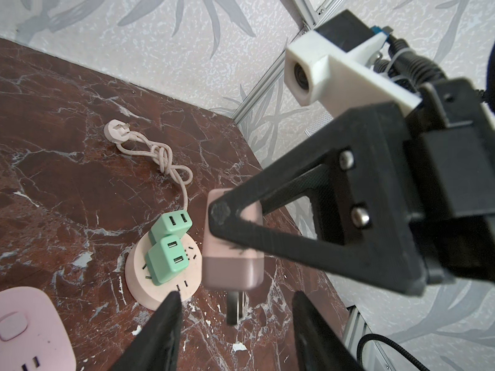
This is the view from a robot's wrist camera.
**From the viewpoint of someone facing the lens, which side is the green plug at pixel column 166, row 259 on when compared to the pink power strip, right or left?**
left

**Would the green plug need a longer hook than the pink power strip to pull it in to the camera?**
yes

**Suppose a tracker confused the two and placed the green plug at the pink power strip's location. In the image, is its error toward the right or left?**
left

**Viewing this photo on a small screen that starts at the top and scrolls down, which of the green plug or the pink power strip comes into view first?**
the green plug

**If the pink power strip and the green plug swapped places, would the pink power strip look smaller to the camera afterward?**
yes

